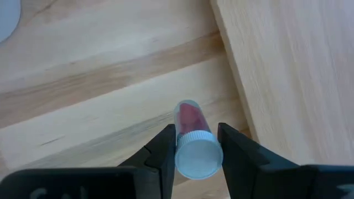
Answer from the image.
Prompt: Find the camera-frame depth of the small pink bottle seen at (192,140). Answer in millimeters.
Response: 85 mm from the camera.

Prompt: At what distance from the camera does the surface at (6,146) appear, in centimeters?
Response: About 18.4 cm from the camera.

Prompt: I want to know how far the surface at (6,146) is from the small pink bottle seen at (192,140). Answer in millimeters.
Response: The distance is about 212 mm.

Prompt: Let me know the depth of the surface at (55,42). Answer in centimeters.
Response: Depth: 18.7 cm.

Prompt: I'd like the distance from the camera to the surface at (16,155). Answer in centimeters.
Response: Estimated at 18.6 cm.

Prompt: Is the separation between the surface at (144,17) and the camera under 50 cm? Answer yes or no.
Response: yes

